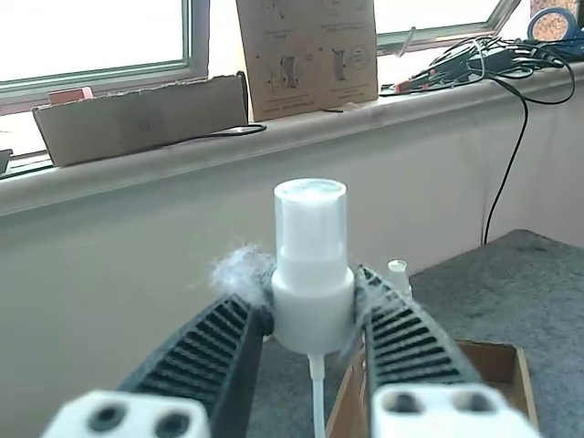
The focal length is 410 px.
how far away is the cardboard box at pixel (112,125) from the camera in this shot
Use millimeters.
It's about 355 mm away.
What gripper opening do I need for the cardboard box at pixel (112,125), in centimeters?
I'd put it at 5.1 cm.
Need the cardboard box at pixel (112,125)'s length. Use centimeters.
around 17.3 cm
